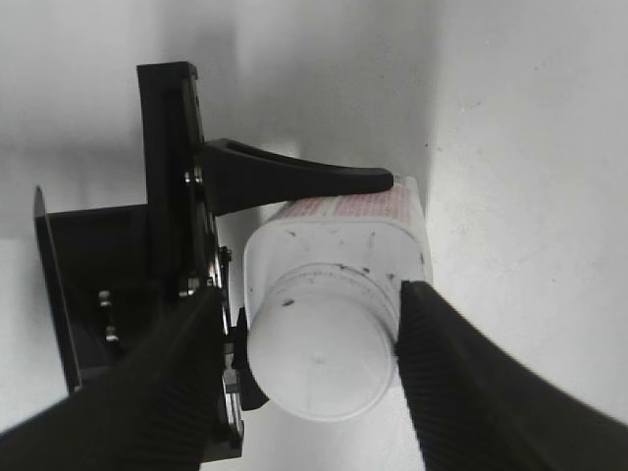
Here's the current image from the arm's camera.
How far into the scene is the cap seen at [318, 357], counting from the camera? [inches] A rough figure will do.
Answer:
5in
